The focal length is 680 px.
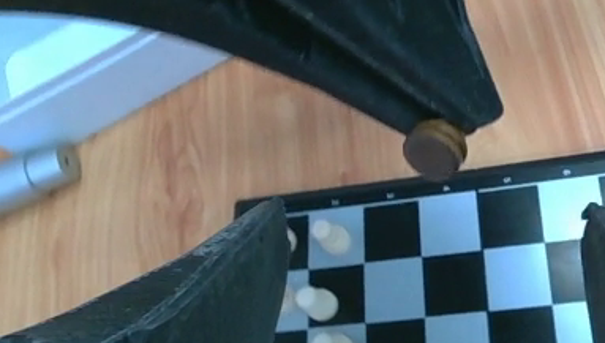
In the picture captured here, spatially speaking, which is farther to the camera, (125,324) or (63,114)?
(63,114)

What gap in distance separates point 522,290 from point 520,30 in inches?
6.34

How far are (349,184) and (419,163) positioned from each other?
0.217m

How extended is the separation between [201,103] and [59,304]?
149mm

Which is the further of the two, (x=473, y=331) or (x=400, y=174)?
(x=400, y=174)

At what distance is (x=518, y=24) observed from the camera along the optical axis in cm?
39.9

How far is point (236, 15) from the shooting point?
0.161 metres

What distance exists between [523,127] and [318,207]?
0.411ft

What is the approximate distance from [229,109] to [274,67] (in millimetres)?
289

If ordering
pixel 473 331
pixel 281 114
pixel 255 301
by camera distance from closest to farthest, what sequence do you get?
pixel 255 301 → pixel 473 331 → pixel 281 114

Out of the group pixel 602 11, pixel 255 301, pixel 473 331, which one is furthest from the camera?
pixel 602 11

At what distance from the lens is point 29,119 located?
457 mm

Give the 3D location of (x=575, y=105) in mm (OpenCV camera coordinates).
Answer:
(155, -38, 368)

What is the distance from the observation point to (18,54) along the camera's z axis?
542mm

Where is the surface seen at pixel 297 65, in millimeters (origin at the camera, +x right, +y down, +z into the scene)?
(-1, -26, 169)

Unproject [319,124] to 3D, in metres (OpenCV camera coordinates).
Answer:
(0.012, -0.029, 0.429)

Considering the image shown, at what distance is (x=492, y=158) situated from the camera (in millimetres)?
377

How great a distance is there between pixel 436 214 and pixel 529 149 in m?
0.066

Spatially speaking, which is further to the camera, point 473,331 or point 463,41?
point 473,331

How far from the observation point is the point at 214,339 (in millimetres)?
103

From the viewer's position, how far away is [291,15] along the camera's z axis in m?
0.166

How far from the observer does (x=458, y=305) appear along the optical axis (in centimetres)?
34.2

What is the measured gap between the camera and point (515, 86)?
0.387 metres
